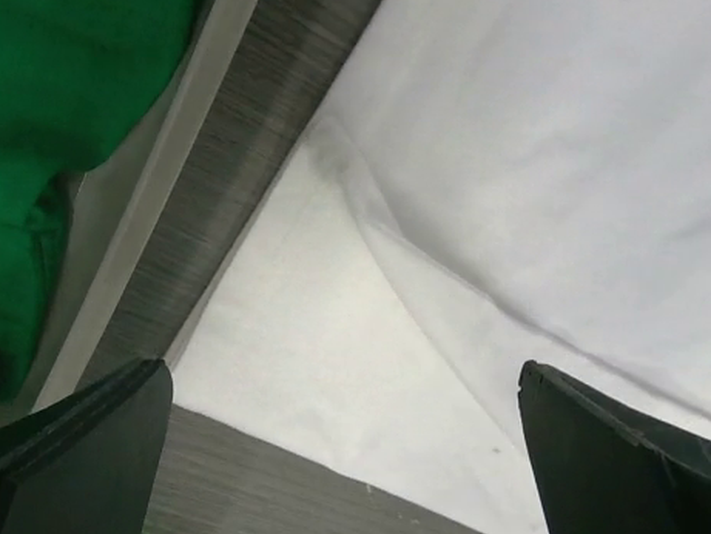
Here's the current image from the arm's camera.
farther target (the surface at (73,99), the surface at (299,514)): the surface at (299,514)
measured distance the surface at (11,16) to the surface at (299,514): 25 centimetres
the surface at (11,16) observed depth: 19 centimetres
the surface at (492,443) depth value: 29 centimetres
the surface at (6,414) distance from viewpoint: 25 centimetres
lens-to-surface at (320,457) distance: 28 centimetres
